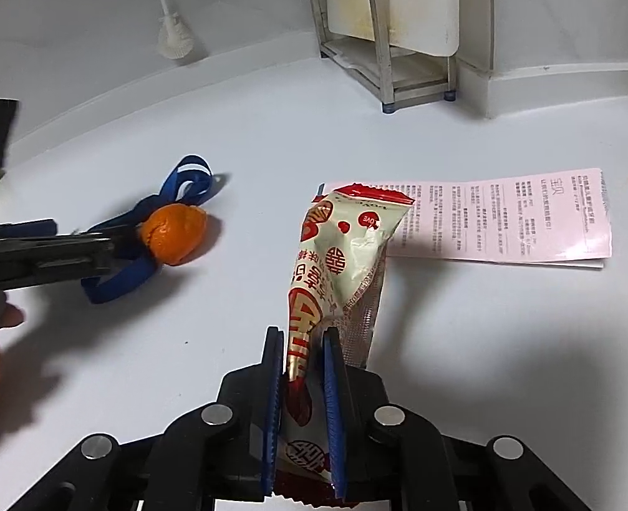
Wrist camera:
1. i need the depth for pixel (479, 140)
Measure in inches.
11.6 inches, roughly.
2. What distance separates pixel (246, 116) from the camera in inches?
It's about 15.2 inches away.
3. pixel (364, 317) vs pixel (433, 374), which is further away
Pixel (433, 374), I'd say.
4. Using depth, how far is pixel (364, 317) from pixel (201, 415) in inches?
That's roughly 3.1 inches.
